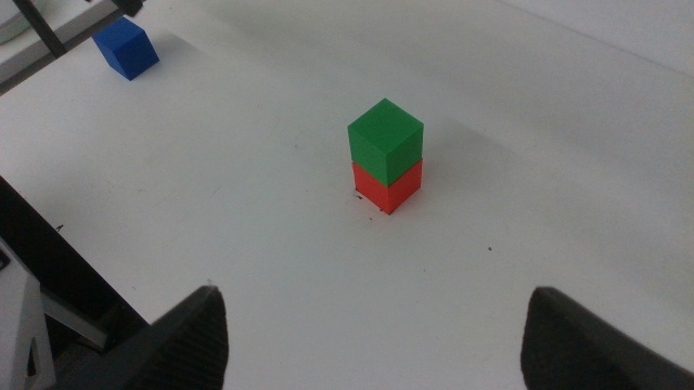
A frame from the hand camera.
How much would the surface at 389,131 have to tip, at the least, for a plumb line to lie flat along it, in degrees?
89
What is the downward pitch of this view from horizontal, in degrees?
58
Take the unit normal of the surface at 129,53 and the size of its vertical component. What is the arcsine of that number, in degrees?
5
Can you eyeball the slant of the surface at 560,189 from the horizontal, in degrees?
0
